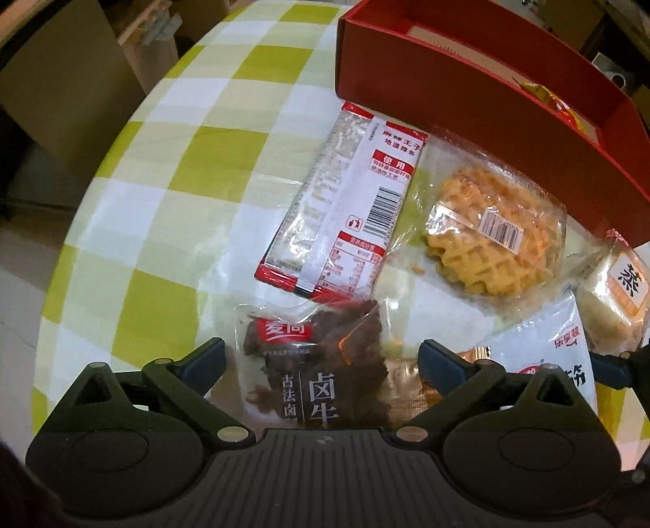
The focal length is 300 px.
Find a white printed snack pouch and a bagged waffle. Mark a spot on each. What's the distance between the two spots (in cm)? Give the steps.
White printed snack pouch: at (328, 248), depth ≈ 15.8 cm
Bagged waffle: at (495, 230), depth ≈ 14.6 cm
Offset across the image ≈ 9.2 cm
Depth offset = 15.8 − 14.6 = 1.2 cm
Distance = √(offset across the image² + depth offset²) = √(9.2² + 1.2²) = 9.3 cm
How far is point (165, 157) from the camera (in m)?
0.18
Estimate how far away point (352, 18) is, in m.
0.13
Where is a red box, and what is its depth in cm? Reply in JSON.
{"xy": [454, 83], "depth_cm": 14.1}
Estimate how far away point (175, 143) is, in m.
0.18
